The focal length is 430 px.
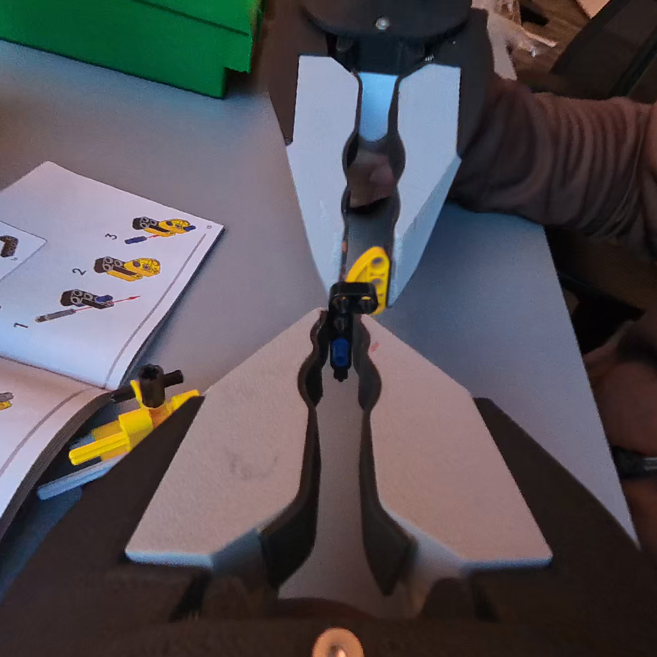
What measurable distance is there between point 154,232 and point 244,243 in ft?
0.155

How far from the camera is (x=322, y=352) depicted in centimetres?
12.0

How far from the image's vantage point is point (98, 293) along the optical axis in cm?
20.3

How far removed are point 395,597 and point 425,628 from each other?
0.123 m

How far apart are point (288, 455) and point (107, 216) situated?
20.9cm

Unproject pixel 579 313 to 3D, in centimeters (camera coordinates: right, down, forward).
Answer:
(27.6, -1.4, 46.5)

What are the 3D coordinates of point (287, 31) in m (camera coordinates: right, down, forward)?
(-0.016, -0.120, 0.187)

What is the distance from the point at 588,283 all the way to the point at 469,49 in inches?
12.02

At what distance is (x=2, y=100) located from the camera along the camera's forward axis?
27.9 cm

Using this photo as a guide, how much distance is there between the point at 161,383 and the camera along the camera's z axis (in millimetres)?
138

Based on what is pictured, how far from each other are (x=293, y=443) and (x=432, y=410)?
0.030 m

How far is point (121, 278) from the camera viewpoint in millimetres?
213

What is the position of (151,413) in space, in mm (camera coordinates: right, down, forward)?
(-58, 29, 144)

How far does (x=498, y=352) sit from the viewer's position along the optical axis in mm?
253

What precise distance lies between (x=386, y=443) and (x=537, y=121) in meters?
0.322

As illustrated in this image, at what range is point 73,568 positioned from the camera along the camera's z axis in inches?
2.43

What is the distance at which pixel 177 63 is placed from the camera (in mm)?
329

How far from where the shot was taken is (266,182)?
29.9cm
